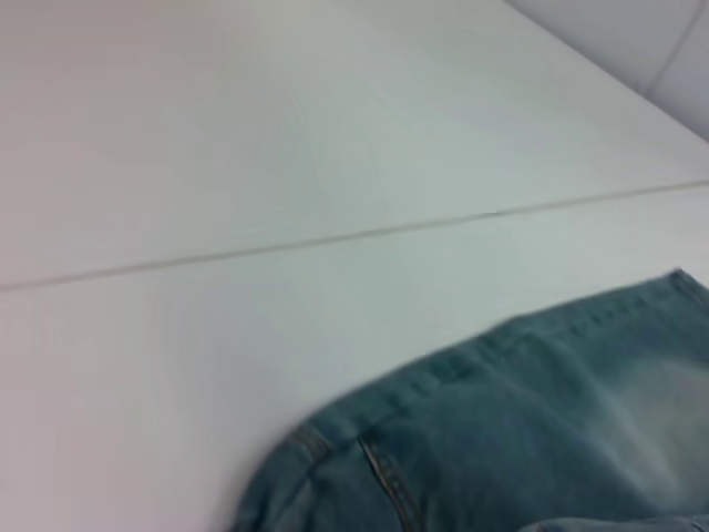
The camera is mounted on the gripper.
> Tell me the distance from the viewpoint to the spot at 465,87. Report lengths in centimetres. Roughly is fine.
78 cm
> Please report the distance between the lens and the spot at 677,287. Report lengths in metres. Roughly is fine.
0.55 m
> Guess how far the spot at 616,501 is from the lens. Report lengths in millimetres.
374 mm
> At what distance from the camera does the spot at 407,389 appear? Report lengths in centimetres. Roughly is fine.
38 cm
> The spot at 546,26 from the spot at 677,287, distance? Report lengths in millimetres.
672 mm
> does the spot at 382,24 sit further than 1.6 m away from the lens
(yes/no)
no
